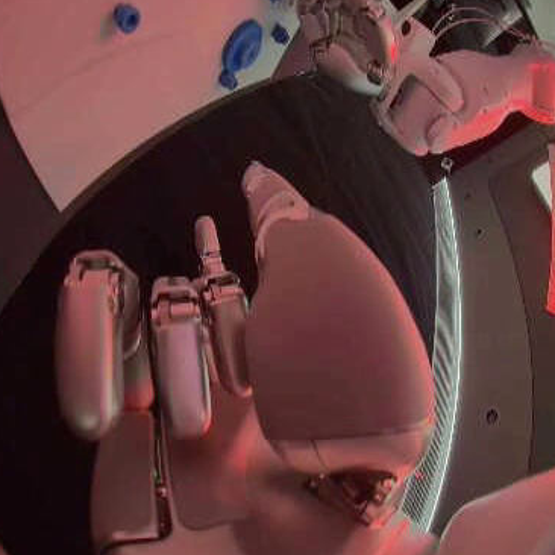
**Question:** Estimate how far from the lens point (267,58) is.
**Answer:** ~0.257 m

**Question:** Looking at this photo, what's the depth of point (387,211)?
**Answer:** ~1.055 m

**Question:** How distant is point (116,102) from point (196,73)?
**Answer:** ~0.099 m

**Question:** Relative to the camera, is point (203,43) nearer than point (196,73)? Return a boolean.
**Answer:** true

**Question:** I'm trying to tell which is farther from the camera, point (260,40) or point (116,102).
**Answer:** point (260,40)

**Question:** the camera and point (214,73) more than 0.09 m apart? Return a boolean.
**Answer:** true

